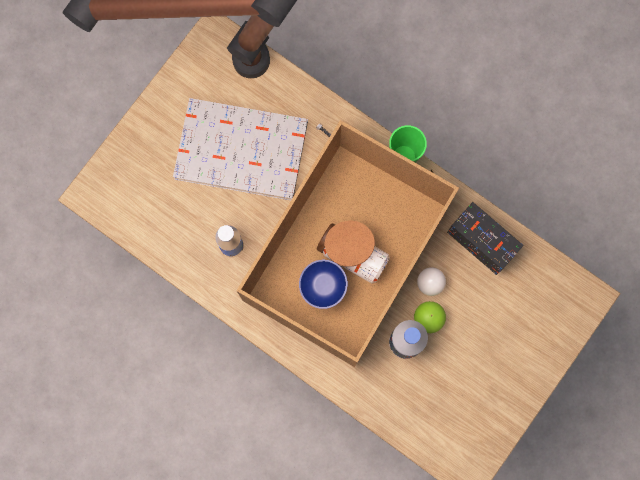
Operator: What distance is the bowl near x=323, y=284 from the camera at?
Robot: The depth is 7.3 feet.
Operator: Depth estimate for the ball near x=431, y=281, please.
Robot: Its depth is about 7.3 feet.
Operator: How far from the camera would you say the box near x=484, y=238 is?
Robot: The depth is 7.2 feet.
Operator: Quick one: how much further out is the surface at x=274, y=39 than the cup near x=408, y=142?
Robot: That's about 2.8 feet.
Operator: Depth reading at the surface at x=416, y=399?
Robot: 7.3 feet from the camera.
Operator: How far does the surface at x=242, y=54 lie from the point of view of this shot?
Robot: It's about 7.2 feet away.
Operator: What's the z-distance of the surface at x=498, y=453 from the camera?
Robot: 7.3 feet from the camera.
